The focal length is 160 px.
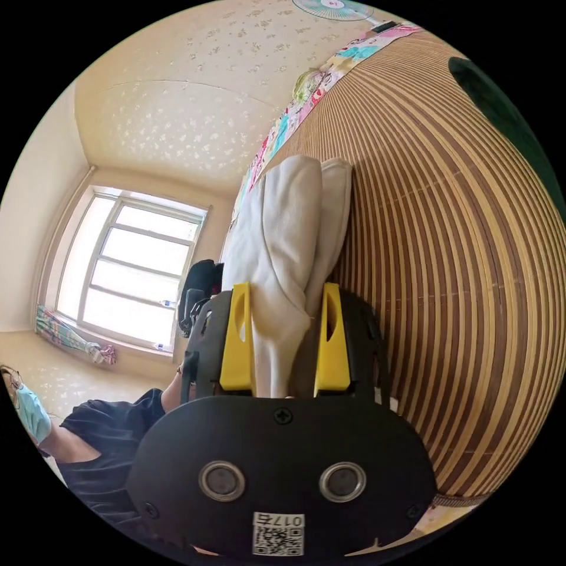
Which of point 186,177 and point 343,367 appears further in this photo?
point 186,177

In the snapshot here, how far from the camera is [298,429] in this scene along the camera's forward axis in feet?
0.13

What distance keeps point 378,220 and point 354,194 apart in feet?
0.18

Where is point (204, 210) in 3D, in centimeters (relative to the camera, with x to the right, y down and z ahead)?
(-97.1, -97.0, 178.6)

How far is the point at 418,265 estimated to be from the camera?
9.1 cm

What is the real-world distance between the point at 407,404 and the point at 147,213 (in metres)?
2.68

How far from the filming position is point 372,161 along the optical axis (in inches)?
5.46

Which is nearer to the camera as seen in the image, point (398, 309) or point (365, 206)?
point (398, 309)

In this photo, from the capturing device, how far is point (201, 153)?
49.14 inches

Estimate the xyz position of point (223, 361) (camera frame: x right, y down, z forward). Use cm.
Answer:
(-2.7, 3.3, 6.8)

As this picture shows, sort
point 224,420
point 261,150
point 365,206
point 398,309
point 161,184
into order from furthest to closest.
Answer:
point 161,184, point 261,150, point 365,206, point 398,309, point 224,420

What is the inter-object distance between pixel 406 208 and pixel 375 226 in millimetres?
33

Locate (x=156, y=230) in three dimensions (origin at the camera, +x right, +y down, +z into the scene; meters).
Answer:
(-1.625, -0.747, 1.679)

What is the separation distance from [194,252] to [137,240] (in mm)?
850

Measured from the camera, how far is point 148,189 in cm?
144.7

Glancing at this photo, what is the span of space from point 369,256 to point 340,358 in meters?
0.10

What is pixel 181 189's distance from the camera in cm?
165.1

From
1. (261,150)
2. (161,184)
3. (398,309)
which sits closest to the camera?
(398,309)

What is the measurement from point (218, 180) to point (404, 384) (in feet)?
7.40

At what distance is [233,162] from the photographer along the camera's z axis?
1.40 meters

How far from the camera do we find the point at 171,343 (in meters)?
1.59

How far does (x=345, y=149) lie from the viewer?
18.7 centimetres
